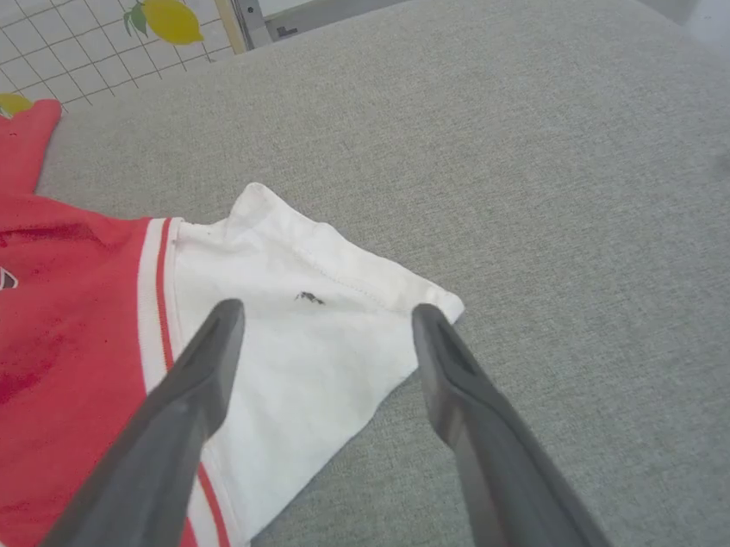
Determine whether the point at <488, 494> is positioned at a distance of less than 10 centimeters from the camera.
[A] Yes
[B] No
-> A
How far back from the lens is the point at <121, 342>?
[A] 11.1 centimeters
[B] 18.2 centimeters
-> B
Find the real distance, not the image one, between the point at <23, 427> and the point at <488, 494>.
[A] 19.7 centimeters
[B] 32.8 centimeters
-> A
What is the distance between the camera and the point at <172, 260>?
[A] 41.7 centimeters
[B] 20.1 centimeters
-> B
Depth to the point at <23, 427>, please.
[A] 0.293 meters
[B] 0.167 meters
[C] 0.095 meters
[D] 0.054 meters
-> B
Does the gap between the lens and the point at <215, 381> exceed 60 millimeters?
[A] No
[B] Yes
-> B
